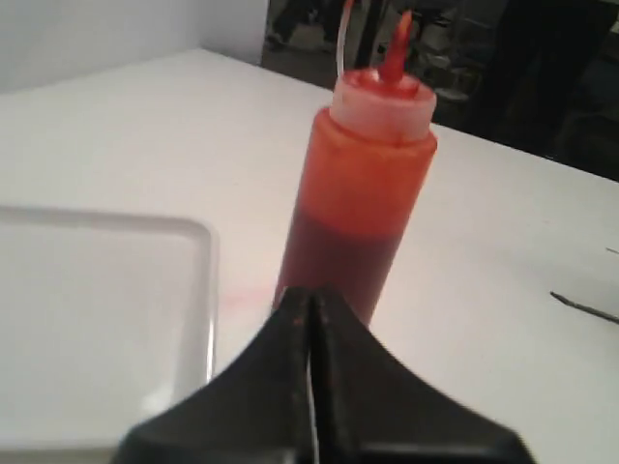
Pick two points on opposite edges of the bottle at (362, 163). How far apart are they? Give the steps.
True size ≈ 6.4 cm
Edge pixels: (308, 151), (425, 177)
Apparent size = √((425 − 308)² + (177 − 151)²) = 120 px
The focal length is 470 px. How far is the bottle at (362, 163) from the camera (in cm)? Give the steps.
Distance = focal length × true size ÷ apparent size = 470 × 6.4 ÷ 120 = 25.1 cm
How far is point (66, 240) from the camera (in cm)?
34.8
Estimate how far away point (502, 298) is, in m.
0.395
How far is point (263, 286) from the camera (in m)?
0.346
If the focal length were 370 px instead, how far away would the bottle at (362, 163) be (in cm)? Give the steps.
Distance = focal length × true size ÷ apparent size = 370 × 6.4 ÷ 120 = 19.7 cm
